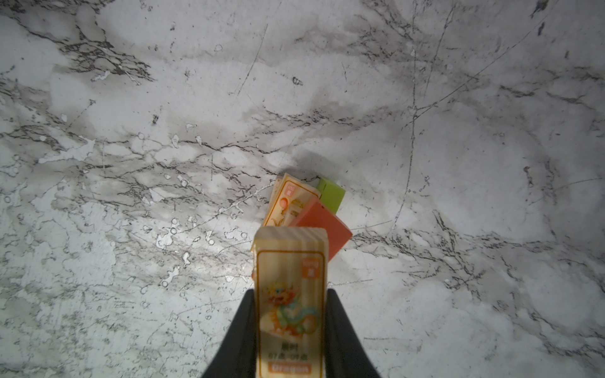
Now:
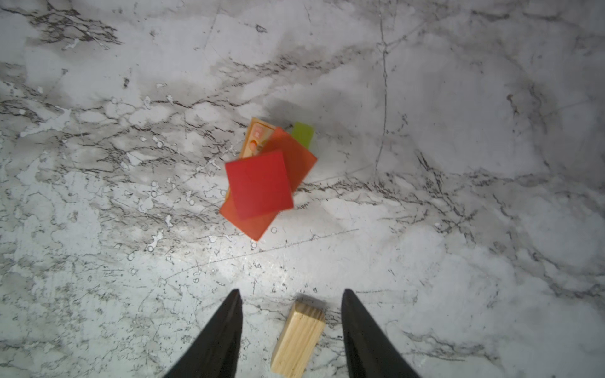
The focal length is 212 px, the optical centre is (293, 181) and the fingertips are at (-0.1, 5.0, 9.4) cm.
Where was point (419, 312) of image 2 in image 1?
[421, 360]
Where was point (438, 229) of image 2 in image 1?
[448, 285]
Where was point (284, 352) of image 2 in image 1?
out of view
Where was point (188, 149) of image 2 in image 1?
[212, 190]
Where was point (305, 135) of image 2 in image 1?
[336, 199]
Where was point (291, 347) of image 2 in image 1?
out of view
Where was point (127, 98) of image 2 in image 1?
[154, 134]
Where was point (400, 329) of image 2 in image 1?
[401, 375]
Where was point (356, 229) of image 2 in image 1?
[370, 279]
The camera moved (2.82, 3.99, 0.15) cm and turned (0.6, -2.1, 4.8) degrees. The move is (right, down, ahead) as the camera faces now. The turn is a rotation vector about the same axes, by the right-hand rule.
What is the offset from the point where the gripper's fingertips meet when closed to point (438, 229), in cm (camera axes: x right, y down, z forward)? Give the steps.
Match in image 1: (448, 285)
Lens distortion: small, but non-square pixels can throw off triangulation
Depth ≈ 18.9 cm
Right of the camera ≈ 13.0 cm
Down from the camera ≈ 4.0 cm
From the fingertips = (right, down, depth) − fingertips = (13.0, 4.0, 18.9) − (-0.1, 5.0, 9.4) = (13.1, -1.0, 9.5) cm
Would closing now pinch that exact spot? no
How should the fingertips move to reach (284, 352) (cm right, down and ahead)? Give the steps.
Match in image 1: out of view, so can't triangulate
Depth ≈ 19.0 cm
Right of the camera ≈ -0.9 cm
Down from the camera ≈ 14.4 cm
From the fingertips = (right, down, depth) − fingertips = (-0.9, 14.4, 19.0) − (-0.1, 5.0, 9.4) = (-0.8, 9.4, 9.6) cm
Would closing now pinch that exact spot? no
